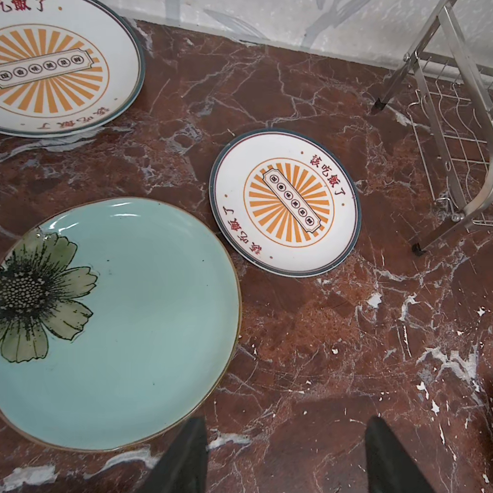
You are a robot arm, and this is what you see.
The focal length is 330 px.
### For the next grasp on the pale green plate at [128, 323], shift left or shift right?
Left.

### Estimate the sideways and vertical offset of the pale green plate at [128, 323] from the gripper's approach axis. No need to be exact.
Left by 14 cm, down by 10 cm.

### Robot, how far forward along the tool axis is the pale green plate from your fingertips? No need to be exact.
17 cm.

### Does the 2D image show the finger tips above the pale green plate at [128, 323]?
No.

